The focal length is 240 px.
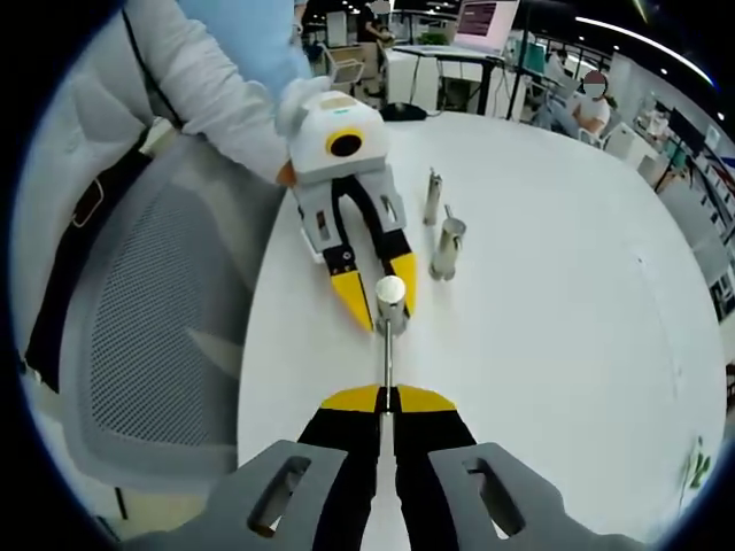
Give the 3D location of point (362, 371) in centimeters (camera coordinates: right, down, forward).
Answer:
(-1.4, 7.4, 18.8)

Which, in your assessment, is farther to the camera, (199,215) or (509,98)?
(509,98)

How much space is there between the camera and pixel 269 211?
12.11 inches

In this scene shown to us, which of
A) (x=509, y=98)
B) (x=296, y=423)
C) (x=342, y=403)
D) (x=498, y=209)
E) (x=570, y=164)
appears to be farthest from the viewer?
(x=509, y=98)

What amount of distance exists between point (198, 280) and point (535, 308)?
0.347 m

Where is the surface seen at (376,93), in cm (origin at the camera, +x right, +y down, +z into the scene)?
(-4.8, -251.9, 258.4)

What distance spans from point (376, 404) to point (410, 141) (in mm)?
428

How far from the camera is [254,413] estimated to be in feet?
0.544

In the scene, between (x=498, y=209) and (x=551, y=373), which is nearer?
(x=551, y=373)

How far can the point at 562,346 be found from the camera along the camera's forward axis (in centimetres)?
18.6

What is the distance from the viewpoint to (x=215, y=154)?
0.224 metres

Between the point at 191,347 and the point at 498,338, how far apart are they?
0.946 feet

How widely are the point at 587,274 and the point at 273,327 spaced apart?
0.369 meters

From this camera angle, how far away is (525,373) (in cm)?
17.7

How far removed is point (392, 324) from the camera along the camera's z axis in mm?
171

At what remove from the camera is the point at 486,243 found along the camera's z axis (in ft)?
0.837

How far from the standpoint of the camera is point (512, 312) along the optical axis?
8.25 inches

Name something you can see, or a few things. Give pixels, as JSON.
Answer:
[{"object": "cotter pin", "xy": [387, 350]}]
